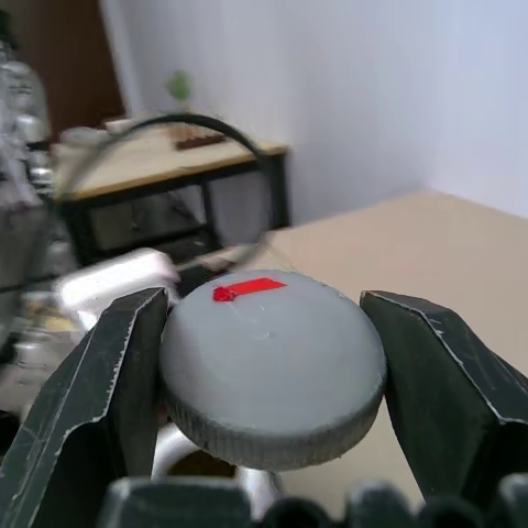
- Is the grey lid less broad than 30mm?
(a) No (b) Yes
- a
- Relative to the grey lid at (x=275, y=373), where is the red strip at (x=223, y=294) along the camera's left/right, up/down and forward/back axes?
- left by 10mm / up by 13mm / forward by 18mm
